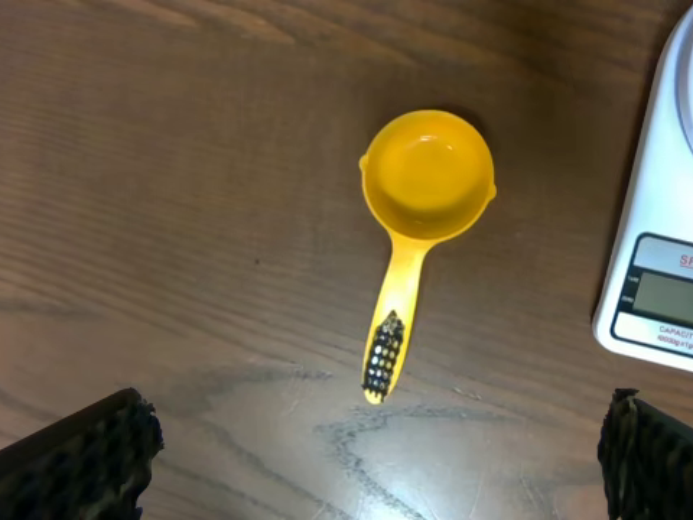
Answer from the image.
**Question:** Which has the larger distance to the camera, pixel <279, 441> or pixel <140, 419>?
**Answer:** Pixel <279, 441>

**Question:** Give me the range from the camera to the dark wooden worktop at pixel <134, 172>.
**Answer:** About 290 mm

**Question:** depth check: the bright yellow long-handled scoop at pixel <415, 217> vs pixel <48, 328>, which is farther
**Answer:** Pixel <48, 328>

**Question:** Find which of pixel <103, 221> and pixel <534, 116> lies farther from the camera.
**Answer:** Pixel <103, 221>

